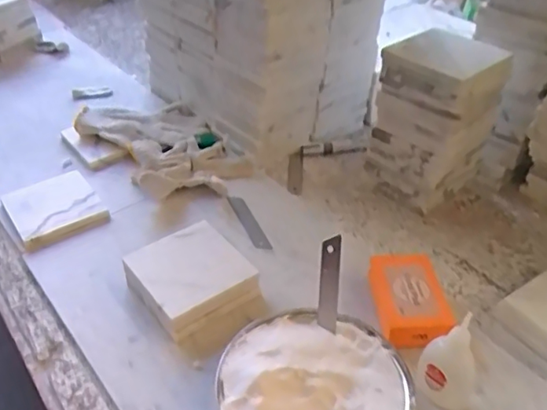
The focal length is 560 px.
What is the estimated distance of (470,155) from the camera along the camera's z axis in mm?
672

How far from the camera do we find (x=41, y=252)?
60.9cm

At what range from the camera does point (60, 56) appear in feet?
3.376

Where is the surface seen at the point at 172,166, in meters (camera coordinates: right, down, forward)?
(-0.130, -0.049, 0.711)

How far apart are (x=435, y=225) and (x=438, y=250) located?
4.3 centimetres

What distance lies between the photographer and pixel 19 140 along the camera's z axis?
94.5 centimetres

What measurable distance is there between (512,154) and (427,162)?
13.6 centimetres

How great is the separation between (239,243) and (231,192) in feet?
0.289

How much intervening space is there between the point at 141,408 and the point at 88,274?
0.565 ft

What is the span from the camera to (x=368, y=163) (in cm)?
71.7

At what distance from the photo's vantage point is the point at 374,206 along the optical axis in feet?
2.282

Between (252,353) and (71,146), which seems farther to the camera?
(71,146)

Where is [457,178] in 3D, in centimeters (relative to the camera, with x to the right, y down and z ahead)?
(21.9, -3.1, 67.5)

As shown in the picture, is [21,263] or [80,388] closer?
[80,388]

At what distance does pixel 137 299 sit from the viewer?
1.840ft

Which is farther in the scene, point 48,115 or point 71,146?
point 48,115

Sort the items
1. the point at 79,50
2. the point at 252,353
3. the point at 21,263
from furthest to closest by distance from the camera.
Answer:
the point at 79,50 → the point at 21,263 → the point at 252,353

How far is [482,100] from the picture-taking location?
61.9 cm

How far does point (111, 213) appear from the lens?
656mm

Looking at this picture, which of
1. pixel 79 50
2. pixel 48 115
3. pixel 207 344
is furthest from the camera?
pixel 79 50

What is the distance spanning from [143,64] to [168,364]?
66.1cm

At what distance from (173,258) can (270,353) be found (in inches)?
6.20

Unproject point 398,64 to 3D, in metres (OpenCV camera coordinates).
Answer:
(0.135, -0.152, 0.612)
